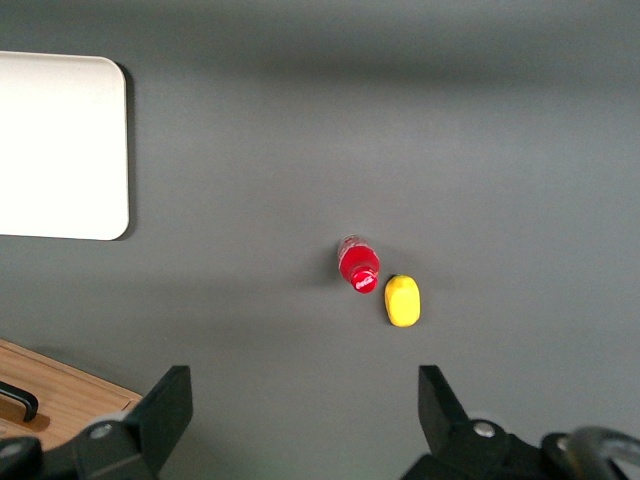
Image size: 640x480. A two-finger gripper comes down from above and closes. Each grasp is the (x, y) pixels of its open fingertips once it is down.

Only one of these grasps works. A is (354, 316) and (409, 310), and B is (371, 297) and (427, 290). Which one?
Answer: B

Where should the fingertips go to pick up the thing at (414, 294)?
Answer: [[377, 298], [422, 296]]

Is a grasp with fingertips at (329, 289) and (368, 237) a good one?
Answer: No

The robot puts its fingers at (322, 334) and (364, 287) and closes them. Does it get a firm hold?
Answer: No

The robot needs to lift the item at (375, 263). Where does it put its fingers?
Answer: [[339, 278], [382, 261]]

